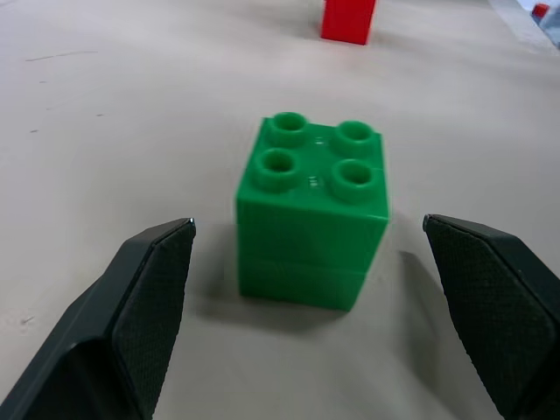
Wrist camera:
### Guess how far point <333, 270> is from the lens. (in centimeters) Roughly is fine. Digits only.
9

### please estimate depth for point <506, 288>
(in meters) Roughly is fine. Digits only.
0.07

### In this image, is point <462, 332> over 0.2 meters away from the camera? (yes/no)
no

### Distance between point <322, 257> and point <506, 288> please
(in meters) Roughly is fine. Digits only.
0.04

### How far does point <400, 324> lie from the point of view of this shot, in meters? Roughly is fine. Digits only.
0.10

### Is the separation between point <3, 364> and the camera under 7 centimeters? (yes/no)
no

